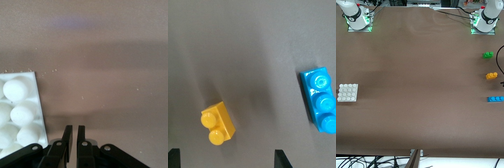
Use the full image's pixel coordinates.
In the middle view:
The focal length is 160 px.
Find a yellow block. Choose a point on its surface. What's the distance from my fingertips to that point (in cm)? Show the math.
Where the fingertips would meet: pixel (228, 152), depth ~ 16.4 cm
Yellow block: pixel (218, 123), depth ~ 26.9 cm
Forward = object depth - fingertip depth = 26.9 - 16.4 = 10.5 cm
Right of the fingertips ~ -2.3 cm
Down from the fingertips ~ -1.0 cm
Total distance = sqrt(forward**2 + right**2 + down**2) = sqrt(10.5**2 + (-2.3)**2 + (-1.0)**2) = 10.8 cm
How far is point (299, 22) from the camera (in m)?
0.248
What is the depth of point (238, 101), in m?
0.296
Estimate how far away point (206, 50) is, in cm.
29.1
